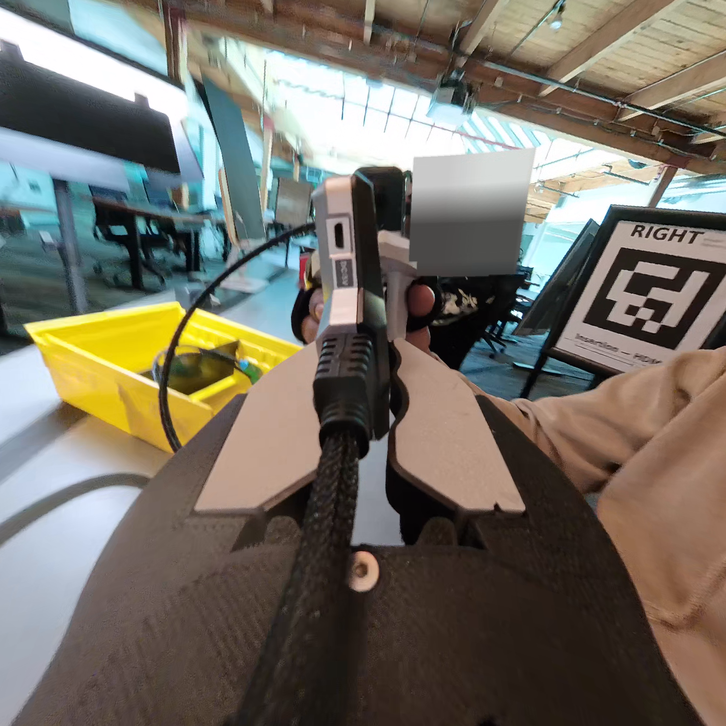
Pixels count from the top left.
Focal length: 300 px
the white table at column 39, row 530 depth (from camera) (millimeters): 267
the surface at column 210, row 52 depth from viewpoint (millimeters): 4738
larger camera distance the surface at column 613, row 434 or the black HDMI plug at column 341, row 377: surface at column 613, row 434
more remote of the surface at column 75, row 89 and the surface at column 5, row 168: surface at column 5, row 168
